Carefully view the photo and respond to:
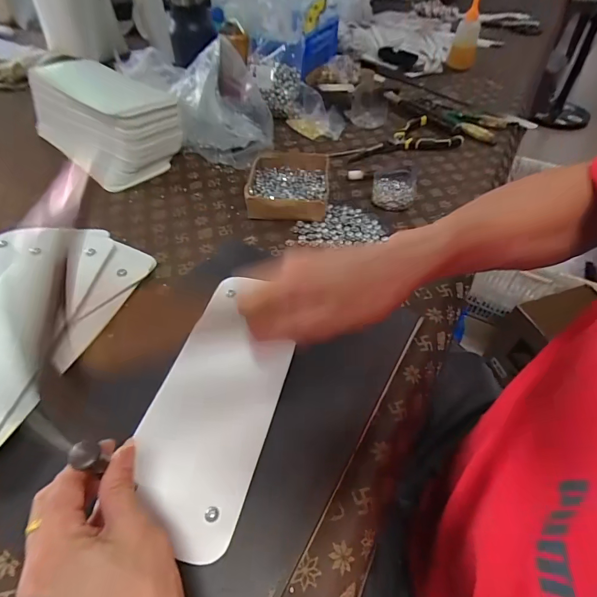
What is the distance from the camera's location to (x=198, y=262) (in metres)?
0.530

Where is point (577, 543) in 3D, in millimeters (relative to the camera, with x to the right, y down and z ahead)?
(132, 116, 179)

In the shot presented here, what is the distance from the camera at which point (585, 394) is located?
22.7 centimetres

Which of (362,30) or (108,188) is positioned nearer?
(108,188)

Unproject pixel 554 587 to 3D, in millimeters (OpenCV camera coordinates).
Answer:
(125, 141, 186)

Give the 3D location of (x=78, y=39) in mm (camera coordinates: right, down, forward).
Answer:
(-556, -655, 958)

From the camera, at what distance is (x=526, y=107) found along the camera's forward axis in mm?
945

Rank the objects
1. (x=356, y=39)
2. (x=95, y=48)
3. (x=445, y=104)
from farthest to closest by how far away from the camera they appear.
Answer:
(x=356, y=39), (x=95, y=48), (x=445, y=104)

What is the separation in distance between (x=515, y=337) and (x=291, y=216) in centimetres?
79.2

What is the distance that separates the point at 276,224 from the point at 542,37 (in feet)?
4.188

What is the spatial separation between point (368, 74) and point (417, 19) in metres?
0.572

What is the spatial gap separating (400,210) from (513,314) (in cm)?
63.1

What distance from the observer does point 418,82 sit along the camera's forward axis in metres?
0.970

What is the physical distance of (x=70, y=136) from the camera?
0.678m

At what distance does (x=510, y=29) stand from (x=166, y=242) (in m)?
1.505

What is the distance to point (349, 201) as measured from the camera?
618 millimetres

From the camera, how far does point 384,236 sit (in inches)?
22.17

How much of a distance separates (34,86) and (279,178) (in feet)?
1.544

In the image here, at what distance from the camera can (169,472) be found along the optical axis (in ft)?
1.106

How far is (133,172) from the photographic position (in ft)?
2.099

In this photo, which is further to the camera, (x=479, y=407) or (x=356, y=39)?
(x=356, y=39)

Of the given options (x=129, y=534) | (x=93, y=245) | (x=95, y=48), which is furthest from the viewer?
(x=95, y=48)

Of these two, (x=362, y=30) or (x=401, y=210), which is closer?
(x=401, y=210)
